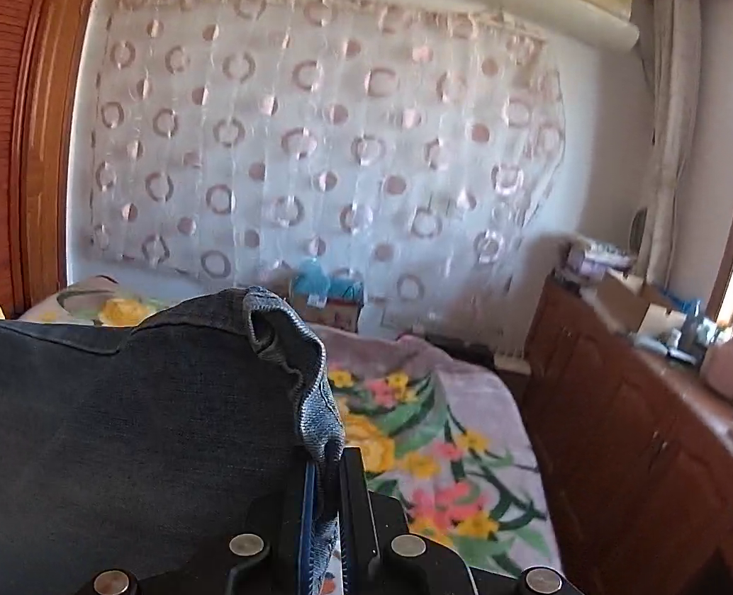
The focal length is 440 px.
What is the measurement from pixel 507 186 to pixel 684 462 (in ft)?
4.481

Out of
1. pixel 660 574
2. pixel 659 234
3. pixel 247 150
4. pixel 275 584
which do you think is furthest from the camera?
pixel 247 150

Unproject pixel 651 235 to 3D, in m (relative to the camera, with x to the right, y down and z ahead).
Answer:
(1.212, -0.297, 1.581)

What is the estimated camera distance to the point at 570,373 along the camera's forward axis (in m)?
1.603

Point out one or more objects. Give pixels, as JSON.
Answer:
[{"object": "jeans", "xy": [44, 433]}, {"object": "bed", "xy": [435, 433]}]

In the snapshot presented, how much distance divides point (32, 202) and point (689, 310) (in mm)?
2137

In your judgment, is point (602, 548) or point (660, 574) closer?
point (660, 574)

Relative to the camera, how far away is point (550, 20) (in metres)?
1.639

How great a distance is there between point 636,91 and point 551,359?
141.8cm

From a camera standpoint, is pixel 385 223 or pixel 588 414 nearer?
pixel 588 414

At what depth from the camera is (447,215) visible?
76.37 inches

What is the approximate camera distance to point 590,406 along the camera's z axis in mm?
1399

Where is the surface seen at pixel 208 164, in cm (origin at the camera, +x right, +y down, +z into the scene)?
(-71.1, -63.0, 189.0)

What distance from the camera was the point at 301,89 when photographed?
178.9 centimetres

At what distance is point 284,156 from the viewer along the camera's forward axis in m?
1.883

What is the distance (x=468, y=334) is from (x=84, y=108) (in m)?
2.257

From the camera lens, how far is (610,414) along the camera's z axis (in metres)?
1.273

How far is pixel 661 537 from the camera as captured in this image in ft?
2.788
